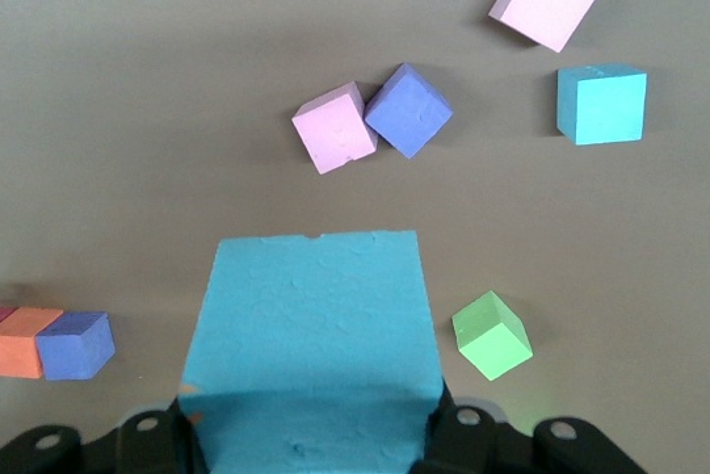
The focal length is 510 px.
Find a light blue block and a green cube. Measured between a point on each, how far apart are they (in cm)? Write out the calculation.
Light blue block: at (313, 378), depth: about 11.2 cm
Green cube: at (492, 342), depth: about 56.1 cm
Gap in the image plane: about 21.1 cm
Depth gap = 56.1 - 11.2 = 44.9 cm
Total distance = sqrt(gap in the image plane^2 + depth gap^2) = sqrt(21.1^2 + 44.9^2) = 49.6 cm
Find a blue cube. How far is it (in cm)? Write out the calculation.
Location: (601, 100)
Edges: (601, 64), (601, 142)
Span in pixels = 142 - 64 = 78 px
Physical span: about 7.4 cm
Depth = focal length * physical span / span in pixels = 510 * 7.4 / 78 = 48.4 cm
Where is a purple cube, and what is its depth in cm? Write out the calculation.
Location: (76, 345)
Edges: (74, 312), (77, 378)
Span in pixels = sqrt((77 - 74)^2 + (378 - 312)^2) = 66 px
Physical span: about 8.1 cm
Depth = focal length * physical span / span in pixels = 510 * 8.1 / 66 = 62.6 cm
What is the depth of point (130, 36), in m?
0.516
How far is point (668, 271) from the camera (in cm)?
57.3
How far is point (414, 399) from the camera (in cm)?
11.2
